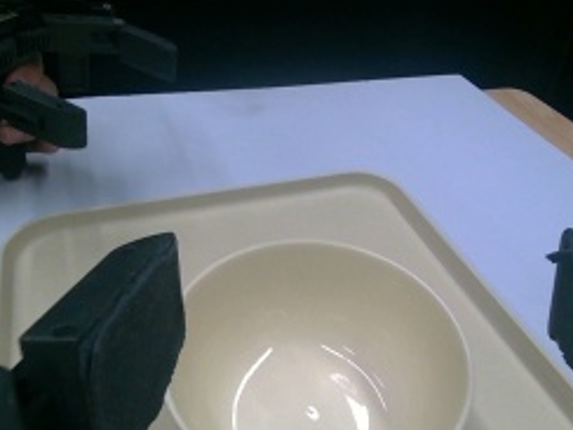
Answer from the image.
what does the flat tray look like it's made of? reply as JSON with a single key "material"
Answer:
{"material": "plastic"}
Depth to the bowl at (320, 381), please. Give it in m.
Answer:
0.256
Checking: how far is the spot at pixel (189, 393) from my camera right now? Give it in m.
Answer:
0.217
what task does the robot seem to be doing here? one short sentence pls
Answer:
The gripper seems to be reaching toward the items on the table, perhaps to handle the dishware.
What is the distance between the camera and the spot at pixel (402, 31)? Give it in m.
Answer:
0.955
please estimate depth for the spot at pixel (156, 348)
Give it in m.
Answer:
0.084
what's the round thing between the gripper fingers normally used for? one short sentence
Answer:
It's a bowl, normally used for holding or serving food.
